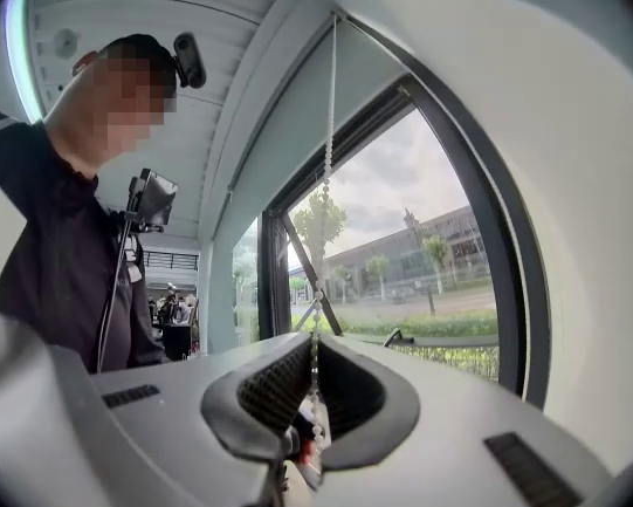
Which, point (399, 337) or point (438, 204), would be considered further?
point (399, 337)

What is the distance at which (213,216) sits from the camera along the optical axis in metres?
2.434

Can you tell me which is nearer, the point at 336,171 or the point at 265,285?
the point at 336,171

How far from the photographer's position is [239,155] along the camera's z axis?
54.07 inches

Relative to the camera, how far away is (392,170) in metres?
0.505

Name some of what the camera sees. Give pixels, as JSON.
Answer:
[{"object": "chain", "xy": [330, 129]}]

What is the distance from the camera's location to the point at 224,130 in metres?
1.242

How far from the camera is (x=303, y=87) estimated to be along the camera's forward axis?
26.92 inches

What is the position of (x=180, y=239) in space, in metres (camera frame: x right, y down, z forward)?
(-3.312, -0.330, 3.689)

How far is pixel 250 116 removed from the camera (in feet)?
3.453

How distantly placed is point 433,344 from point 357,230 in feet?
1.689

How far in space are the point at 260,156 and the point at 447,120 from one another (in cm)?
113.1

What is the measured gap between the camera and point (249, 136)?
1.185m

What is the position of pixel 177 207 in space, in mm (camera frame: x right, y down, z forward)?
(-2402, -778, 2533)

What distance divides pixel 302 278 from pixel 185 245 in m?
4.229

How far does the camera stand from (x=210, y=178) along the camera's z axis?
5.973 ft

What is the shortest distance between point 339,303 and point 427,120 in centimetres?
78.7

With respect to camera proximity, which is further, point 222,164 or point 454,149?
point 222,164
